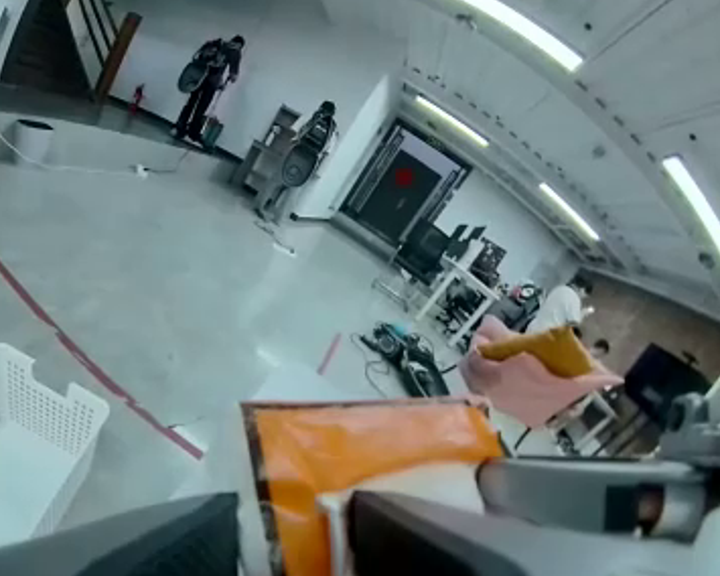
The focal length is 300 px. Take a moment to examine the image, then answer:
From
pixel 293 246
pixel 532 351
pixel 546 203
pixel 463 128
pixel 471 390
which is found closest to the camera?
pixel 532 351

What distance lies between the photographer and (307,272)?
2.383m

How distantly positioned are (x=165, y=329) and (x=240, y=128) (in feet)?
12.897

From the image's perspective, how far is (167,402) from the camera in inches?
25.61

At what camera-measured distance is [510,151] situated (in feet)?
14.482

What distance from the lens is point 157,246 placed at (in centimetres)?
129.6

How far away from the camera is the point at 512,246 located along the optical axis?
18.983ft

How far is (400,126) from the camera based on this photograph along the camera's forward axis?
5908mm

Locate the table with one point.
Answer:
[220, 469]

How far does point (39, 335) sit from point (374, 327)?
1.963 m

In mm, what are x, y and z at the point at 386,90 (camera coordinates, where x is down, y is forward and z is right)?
(-2822, 4175, 461)

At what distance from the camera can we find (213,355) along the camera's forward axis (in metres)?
0.923

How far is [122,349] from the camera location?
683 millimetres

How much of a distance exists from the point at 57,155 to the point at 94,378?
1.894m

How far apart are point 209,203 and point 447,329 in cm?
313.5

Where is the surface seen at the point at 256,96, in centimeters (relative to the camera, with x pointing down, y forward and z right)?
(-264.6, 373.9, -126.7)

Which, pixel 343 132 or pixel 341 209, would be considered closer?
pixel 343 132

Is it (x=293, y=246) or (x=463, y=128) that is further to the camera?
(x=463, y=128)
